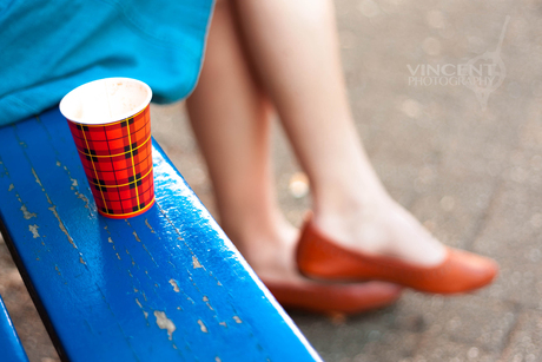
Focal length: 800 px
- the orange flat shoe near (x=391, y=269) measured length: 23.3 cm
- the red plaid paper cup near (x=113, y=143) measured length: 10.4 cm
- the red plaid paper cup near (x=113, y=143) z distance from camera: 58.8 cm
